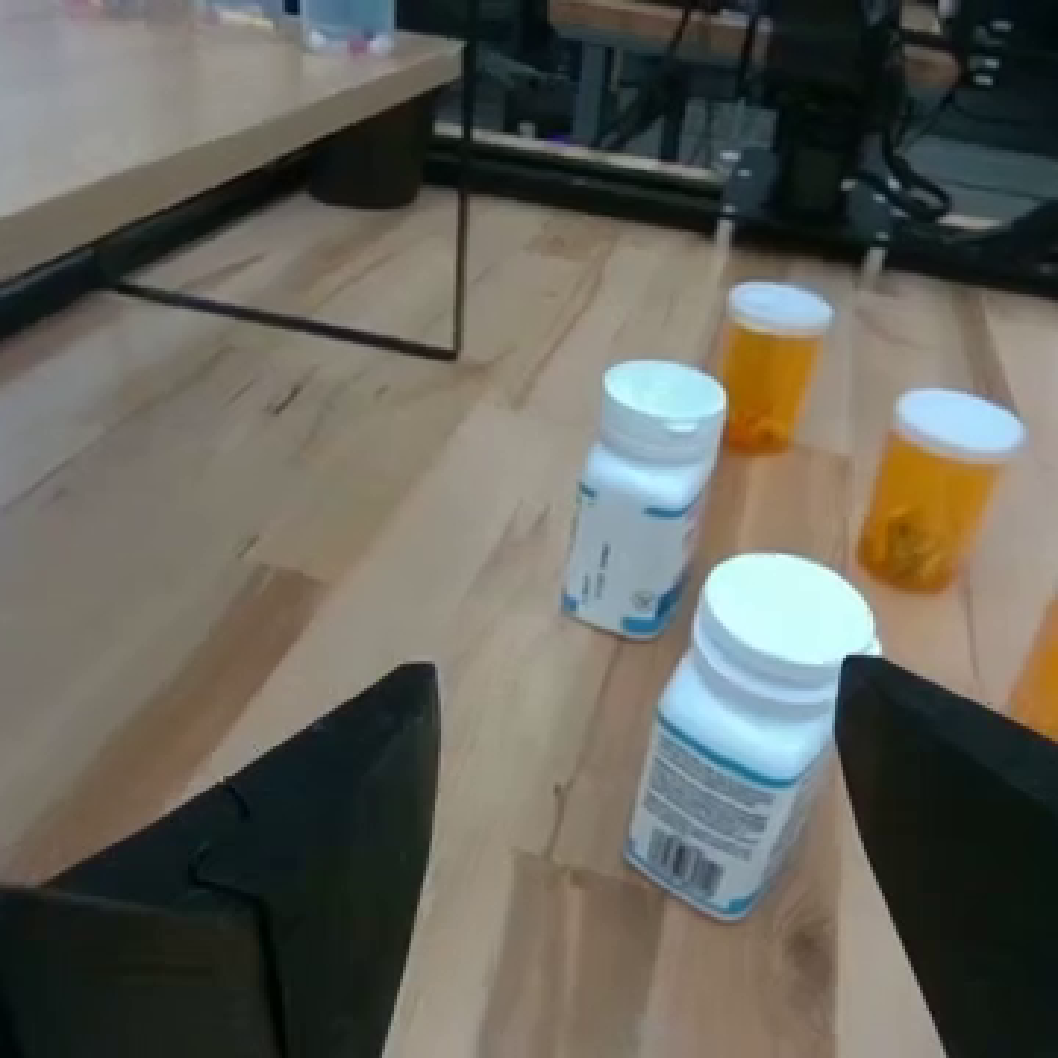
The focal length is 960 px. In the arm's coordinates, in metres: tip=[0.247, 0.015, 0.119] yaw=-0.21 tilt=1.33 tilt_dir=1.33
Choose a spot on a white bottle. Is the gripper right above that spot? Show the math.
White bottle: at (786, 618)
Where the gripper would land: below the image
Gap right in the image: about 0.048 m
Gap up in the image: about 0.085 m
Image right, in the arm's axes = (cos(yaw), sin(yaw)) = (cos(-0.21), sin(-0.21)) = (0.978, -0.208)
Image up, in the arm's axes = (-sin(yaw), cos(yaw)) = (0.208, 0.978)
Move = gap right * image right + gap up * image up = 0.048 * (0.978, -0.208) + 0.085 * (0.208, 0.978) = (0.065, 0.073) m
Goal = tip + move = (0.247, 0.015) + (0.065, 0.073) = (0.312, 0.088) m
Distance to move = sqrt(0.065^2 + 0.073^2) = 0.098 m
Lined up (within 0.02 m)? 0.098 >= 0.02, so no
